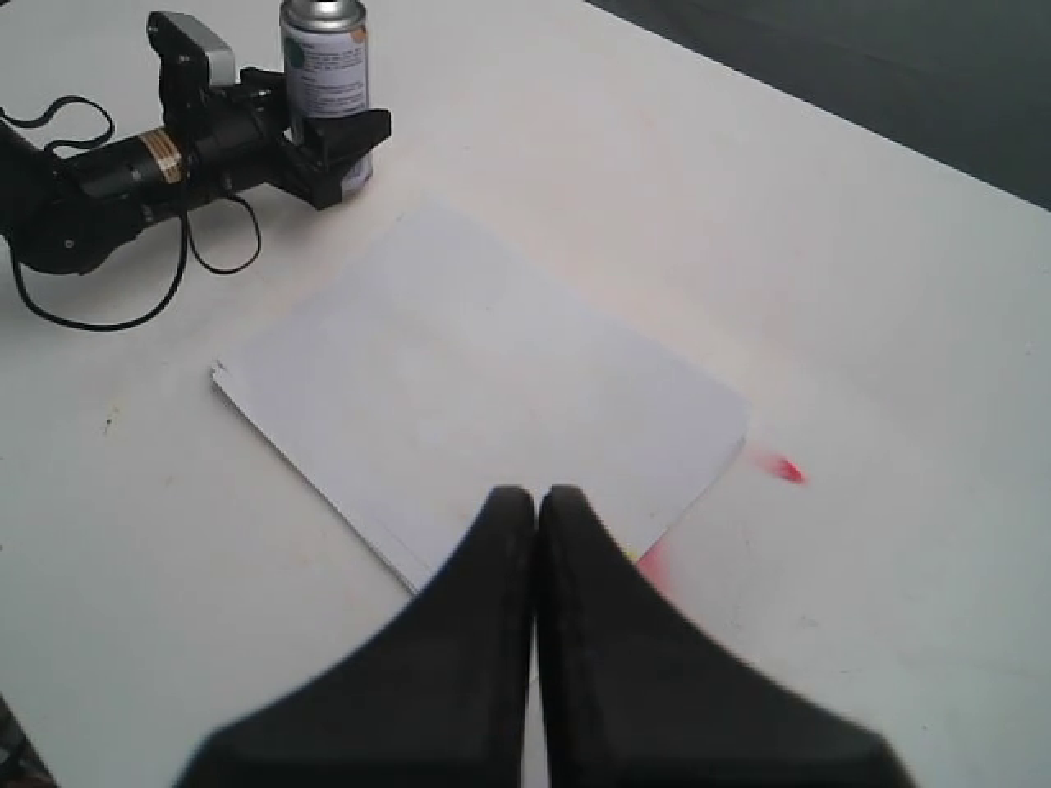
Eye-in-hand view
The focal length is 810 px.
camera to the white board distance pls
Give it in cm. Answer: It's 56.9 centimeters away.
